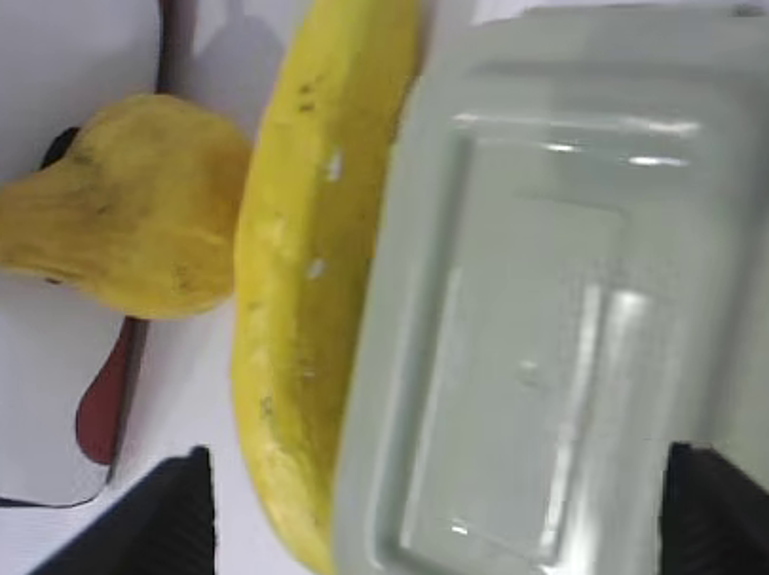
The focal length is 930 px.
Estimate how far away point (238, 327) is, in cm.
27.4
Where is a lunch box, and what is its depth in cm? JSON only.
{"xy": [591, 367], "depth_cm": 17.3}
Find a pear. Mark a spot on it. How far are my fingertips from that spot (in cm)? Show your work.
Where the fingertips would meet: pixel (432, 509), depth: about 12.1 cm
Pear: pixel (122, 207), depth: about 28.1 cm
Ahead = object depth - fingertip depth = 28.1 - 12.1 = 16.0 cm
Right of the fingertips: about -9.4 cm
Down from the fingertips: about -5.7 cm
Total distance = sqrt(ahead^2 + right^2 + down^2) = sqrt(16.0^2 + (-9.4)^2 + (-5.7)^2) = 19.4 cm
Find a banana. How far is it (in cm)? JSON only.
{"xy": [314, 236], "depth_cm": 26.5}
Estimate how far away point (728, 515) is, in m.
0.098
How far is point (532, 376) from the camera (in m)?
0.181
